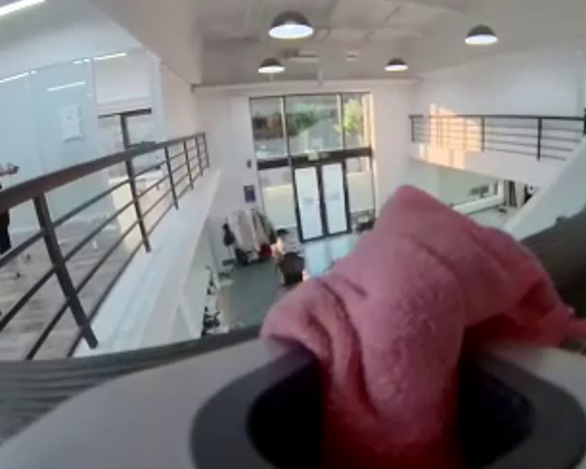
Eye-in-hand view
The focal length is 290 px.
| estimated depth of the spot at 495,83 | 439 cm |
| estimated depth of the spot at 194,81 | 571 cm |
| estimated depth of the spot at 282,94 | 700 cm |
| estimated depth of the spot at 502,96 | 432 cm |
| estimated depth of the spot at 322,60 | 526 cm |
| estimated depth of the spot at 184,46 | 440 cm |
